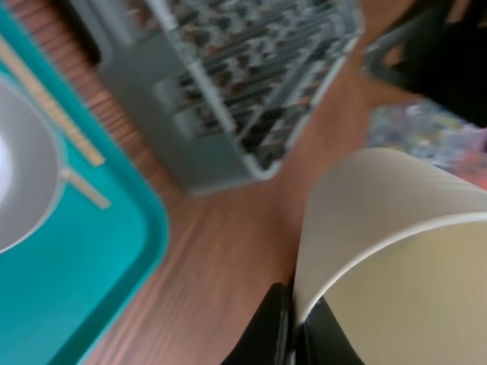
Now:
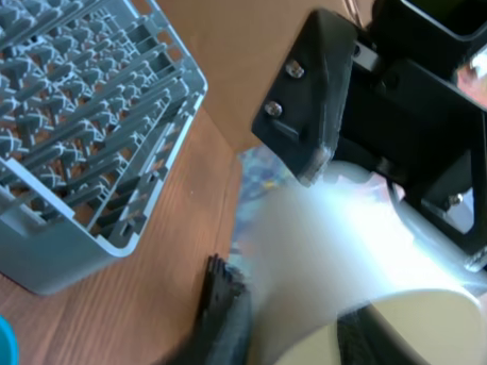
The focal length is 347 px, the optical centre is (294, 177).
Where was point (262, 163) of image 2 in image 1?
[391, 123]
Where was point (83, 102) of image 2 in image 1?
[248, 25]
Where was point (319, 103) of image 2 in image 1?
moved
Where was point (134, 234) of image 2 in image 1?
[274, 162]
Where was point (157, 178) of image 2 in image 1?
[302, 112]
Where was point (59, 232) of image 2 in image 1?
[214, 142]
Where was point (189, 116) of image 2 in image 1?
[339, 57]
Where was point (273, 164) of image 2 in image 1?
[403, 127]
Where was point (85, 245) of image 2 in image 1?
[233, 160]
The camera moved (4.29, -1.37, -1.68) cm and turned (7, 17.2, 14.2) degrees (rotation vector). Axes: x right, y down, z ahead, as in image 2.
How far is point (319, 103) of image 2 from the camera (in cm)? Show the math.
In image 1: it moved, so can't triangulate
Estimated depth ≈ 11.9 cm
